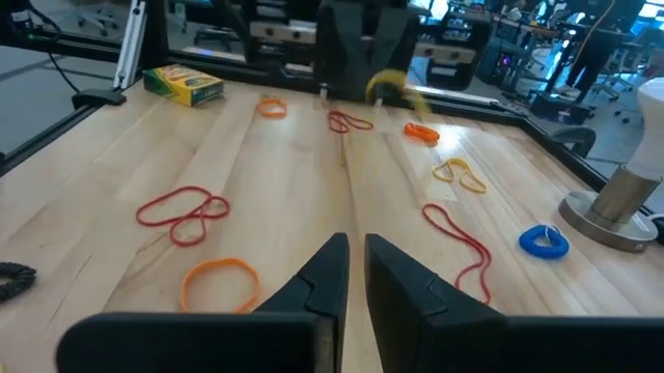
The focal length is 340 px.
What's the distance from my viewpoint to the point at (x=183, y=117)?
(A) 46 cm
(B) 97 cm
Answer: A
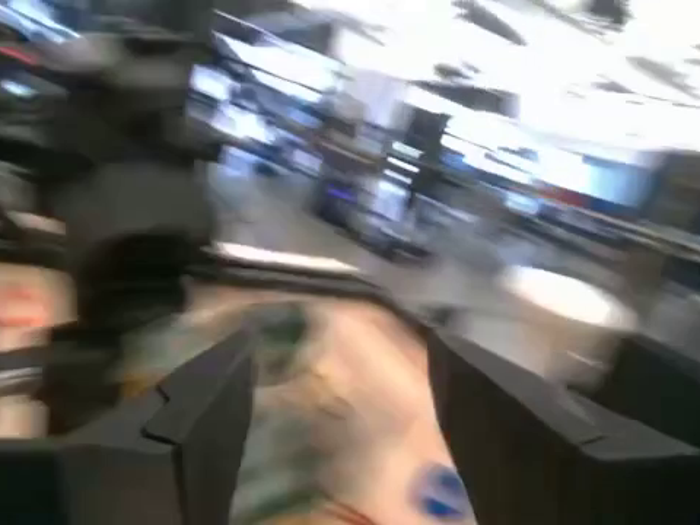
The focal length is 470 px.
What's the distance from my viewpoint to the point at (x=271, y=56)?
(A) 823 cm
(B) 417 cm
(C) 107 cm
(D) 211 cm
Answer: B
